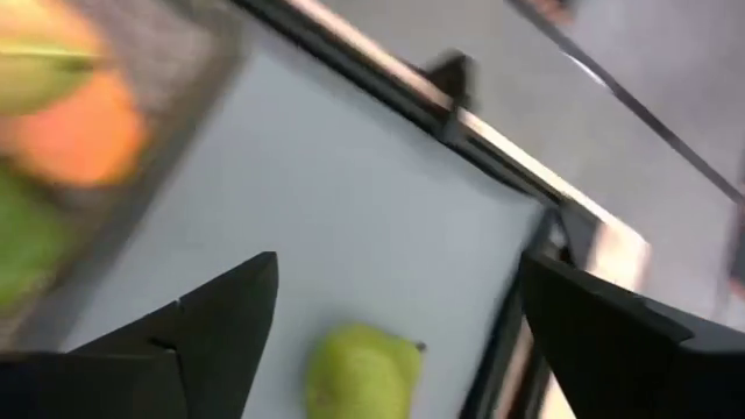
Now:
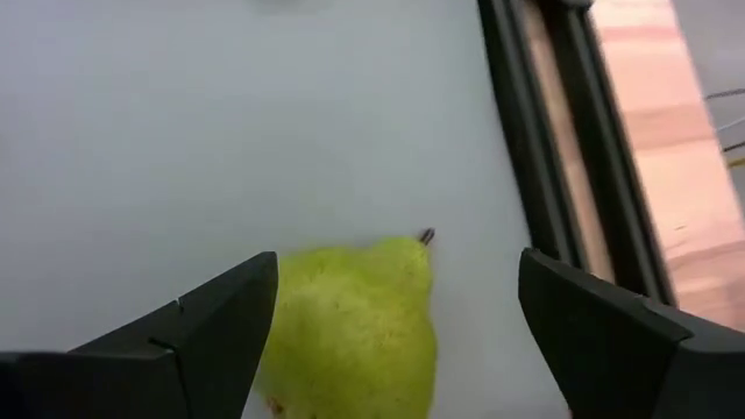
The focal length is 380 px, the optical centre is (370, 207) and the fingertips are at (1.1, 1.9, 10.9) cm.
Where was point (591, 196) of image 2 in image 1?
[518, 385]
